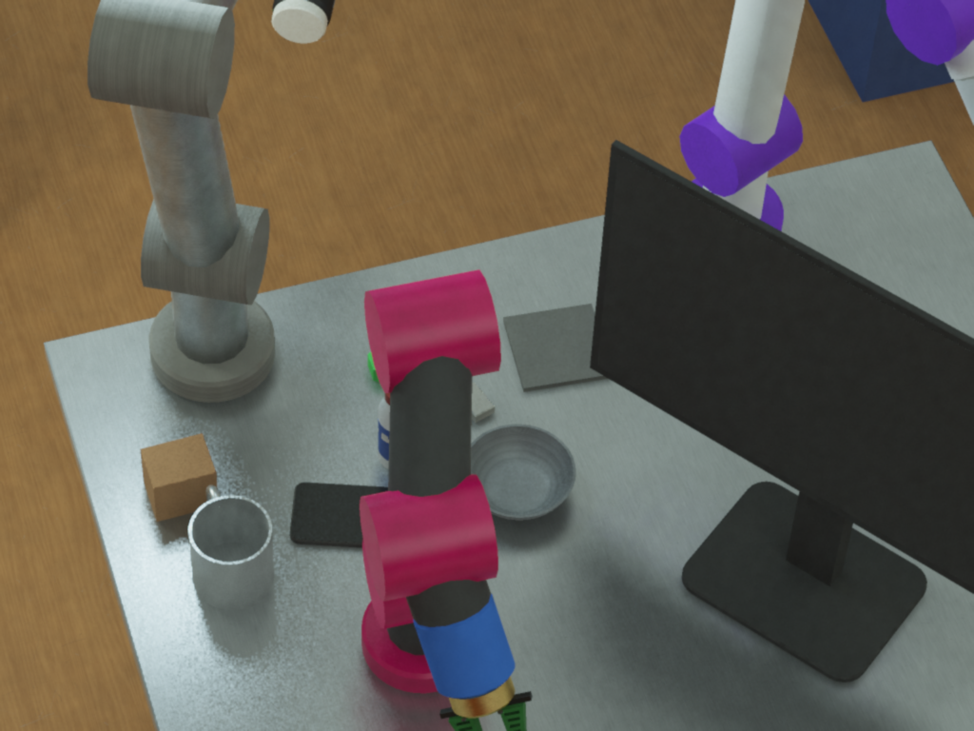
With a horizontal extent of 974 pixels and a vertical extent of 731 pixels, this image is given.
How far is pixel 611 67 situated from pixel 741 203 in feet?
4.204

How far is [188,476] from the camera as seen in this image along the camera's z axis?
3.116 m

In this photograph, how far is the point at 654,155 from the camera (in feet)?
14.696

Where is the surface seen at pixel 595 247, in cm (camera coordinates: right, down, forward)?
(12.4, -13.4, 340.4)

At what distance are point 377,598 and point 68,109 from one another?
5.717ft

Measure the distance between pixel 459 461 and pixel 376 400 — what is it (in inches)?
26.49

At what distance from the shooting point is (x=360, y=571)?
3.125m

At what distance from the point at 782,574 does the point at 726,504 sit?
0.109 meters

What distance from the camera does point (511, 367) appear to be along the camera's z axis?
329.5 centimetres

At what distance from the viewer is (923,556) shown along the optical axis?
296.1 centimetres

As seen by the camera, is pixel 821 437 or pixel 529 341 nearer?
pixel 821 437

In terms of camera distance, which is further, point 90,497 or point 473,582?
point 90,497

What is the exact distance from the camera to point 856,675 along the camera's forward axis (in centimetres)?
305.5

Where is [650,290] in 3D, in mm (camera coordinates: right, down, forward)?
(161, -74, 2951)

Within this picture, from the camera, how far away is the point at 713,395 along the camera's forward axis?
300.2 centimetres

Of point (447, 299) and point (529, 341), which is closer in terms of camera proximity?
point (447, 299)

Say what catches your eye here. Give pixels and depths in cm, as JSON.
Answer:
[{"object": "box", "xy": [177, 476], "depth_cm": 311.6}, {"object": "bowl", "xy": [522, 470], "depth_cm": 320.5}]

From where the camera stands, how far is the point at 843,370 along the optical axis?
2.842 metres
